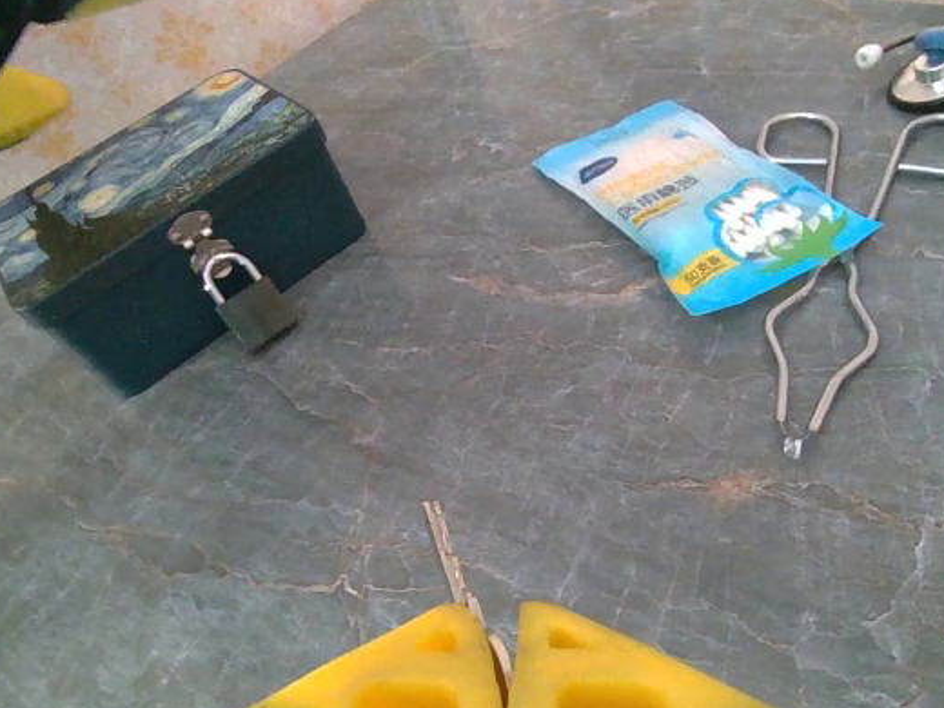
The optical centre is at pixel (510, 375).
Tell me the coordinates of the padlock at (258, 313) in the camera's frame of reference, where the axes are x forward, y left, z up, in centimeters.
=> [36.5, 13.0, 3.2]
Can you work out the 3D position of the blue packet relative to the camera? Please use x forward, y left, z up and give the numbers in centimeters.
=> [31.6, -10.0, 6.7]
